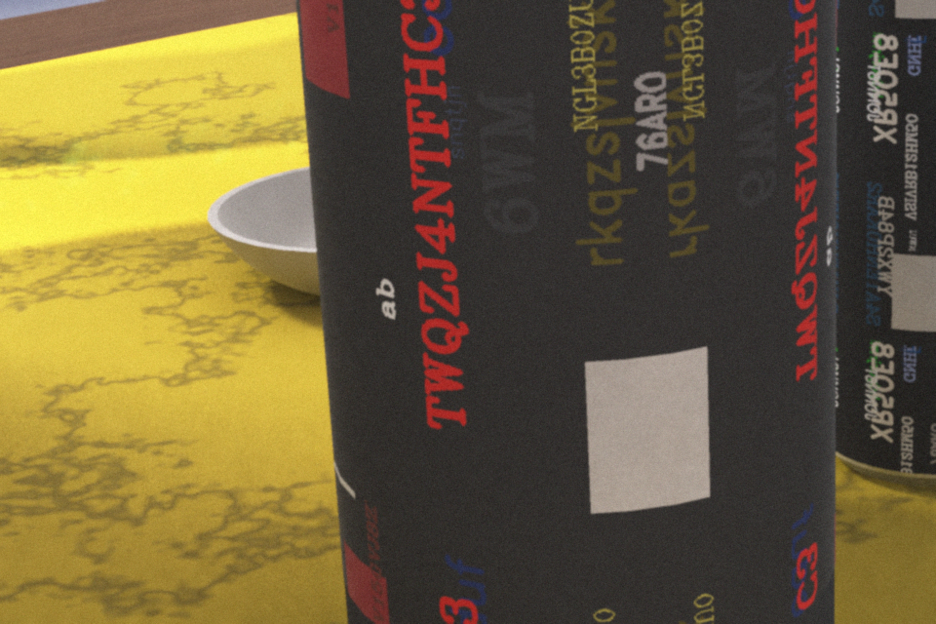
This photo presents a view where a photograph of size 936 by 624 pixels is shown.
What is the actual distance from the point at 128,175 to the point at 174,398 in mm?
229

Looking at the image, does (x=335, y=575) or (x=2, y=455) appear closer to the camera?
(x=335, y=575)

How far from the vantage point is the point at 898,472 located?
1.631 feet

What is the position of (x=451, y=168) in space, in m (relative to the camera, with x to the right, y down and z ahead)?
(-0.002, -0.022, 0.323)

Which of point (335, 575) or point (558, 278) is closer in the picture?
point (558, 278)

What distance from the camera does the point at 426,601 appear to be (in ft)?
1.159

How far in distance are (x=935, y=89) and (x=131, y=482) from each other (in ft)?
0.702

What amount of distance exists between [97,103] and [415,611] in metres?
0.579

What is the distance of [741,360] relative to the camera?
0.336 meters

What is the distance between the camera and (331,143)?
1.116 ft

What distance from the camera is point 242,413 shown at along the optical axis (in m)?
0.566

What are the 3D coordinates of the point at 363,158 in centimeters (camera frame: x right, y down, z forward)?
(-1.6, -2.4, 33.3)

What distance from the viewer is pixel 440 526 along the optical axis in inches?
13.62

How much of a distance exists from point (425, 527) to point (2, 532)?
188 mm

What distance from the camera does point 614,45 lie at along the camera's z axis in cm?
31.2

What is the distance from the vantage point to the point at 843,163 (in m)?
0.483

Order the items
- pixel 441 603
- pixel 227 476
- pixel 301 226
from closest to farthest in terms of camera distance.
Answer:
pixel 441 603, pixel 227 476, pixel 301 226

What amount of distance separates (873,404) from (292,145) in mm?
371

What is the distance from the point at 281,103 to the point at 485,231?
568 millimetres

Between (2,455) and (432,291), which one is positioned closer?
(432,291)

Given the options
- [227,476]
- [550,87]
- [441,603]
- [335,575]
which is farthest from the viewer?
[227,476]

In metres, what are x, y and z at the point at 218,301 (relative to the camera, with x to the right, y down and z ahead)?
(-0.075, -0.003, 0.652)

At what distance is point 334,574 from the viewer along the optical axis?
474 millimetres
